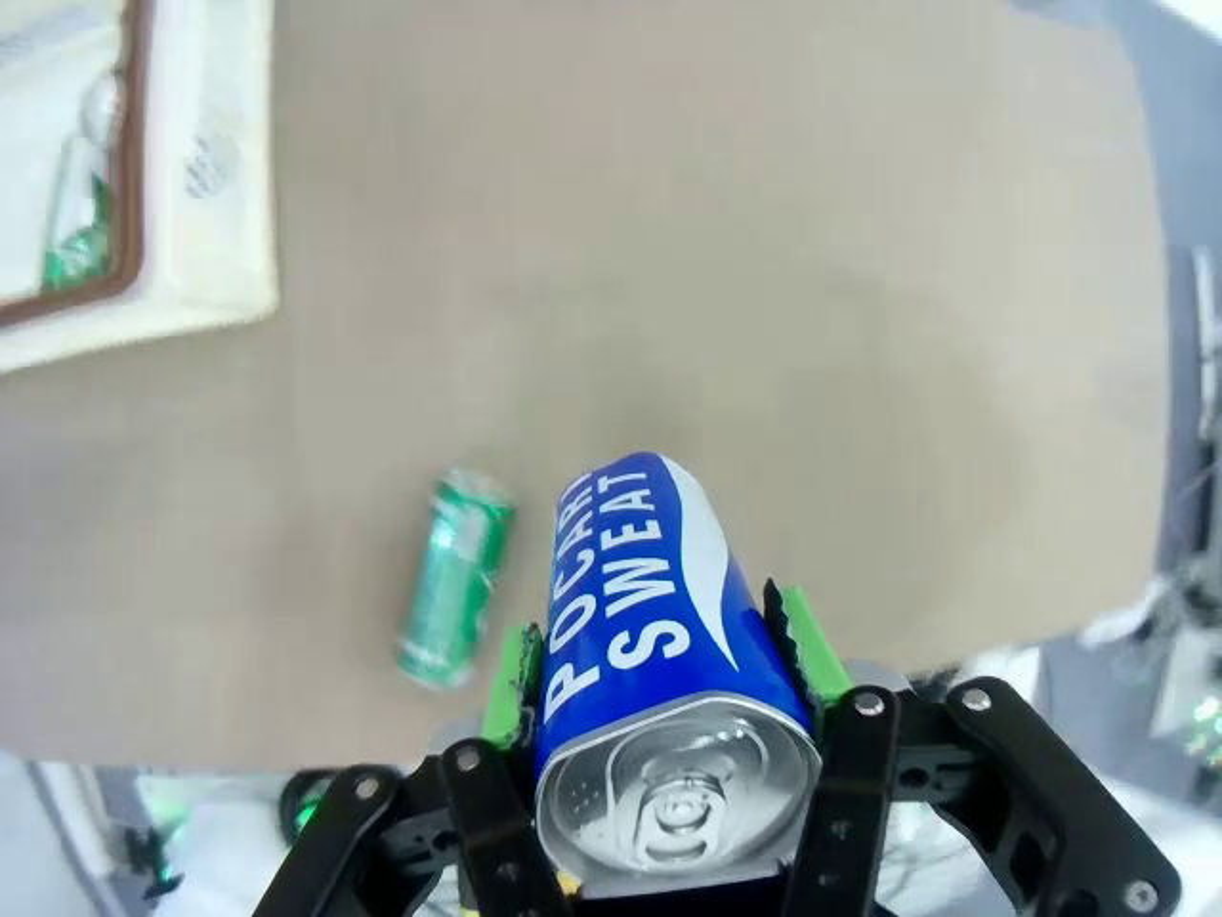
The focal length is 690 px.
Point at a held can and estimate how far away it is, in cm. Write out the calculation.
Position in the image: (455, 579)
Edges: (430, 686), (481, 476)
Apparent size = √((481 - 430)² + (686 - 476)²) = 216 px
Actual size ≈ 14.2 cm
Distance = focal length × actual size / apparent size = 690 × 14.2 / 216 = 45.4 cm
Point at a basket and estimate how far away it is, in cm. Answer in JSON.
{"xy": [201, 232], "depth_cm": 29.3}
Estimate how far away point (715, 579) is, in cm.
13.5
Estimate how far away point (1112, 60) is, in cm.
49.0
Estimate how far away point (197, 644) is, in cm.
44.2
